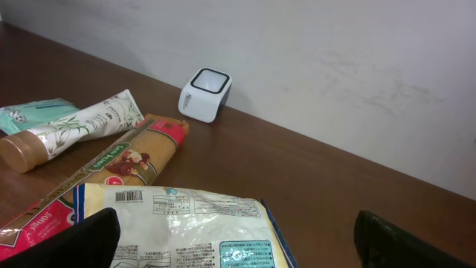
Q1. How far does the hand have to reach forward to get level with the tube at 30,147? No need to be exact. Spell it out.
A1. Nineteen centimetres.

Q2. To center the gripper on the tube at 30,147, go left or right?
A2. Left.

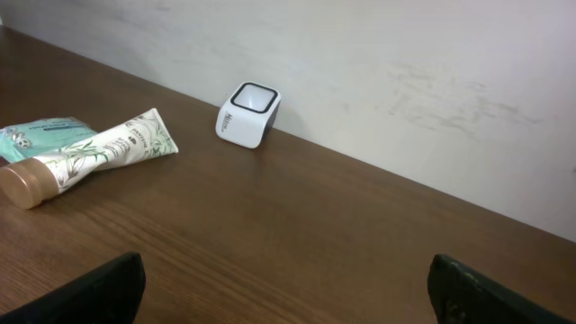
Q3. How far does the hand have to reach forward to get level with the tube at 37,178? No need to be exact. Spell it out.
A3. Nineteen centimetres.

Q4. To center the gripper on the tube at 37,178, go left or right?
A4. Left.

